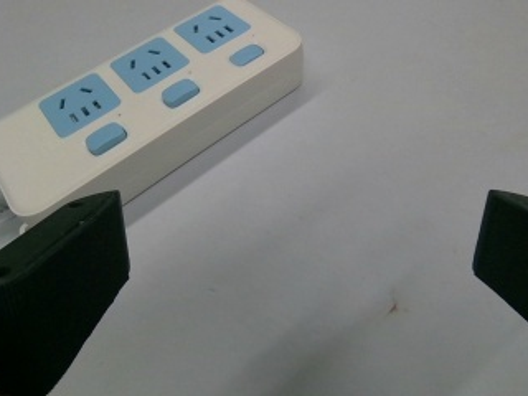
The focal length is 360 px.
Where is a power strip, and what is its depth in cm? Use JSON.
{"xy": [144, 108], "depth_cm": 17.7}
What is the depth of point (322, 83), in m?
0.216
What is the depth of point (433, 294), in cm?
14.9
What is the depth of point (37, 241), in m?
0.068
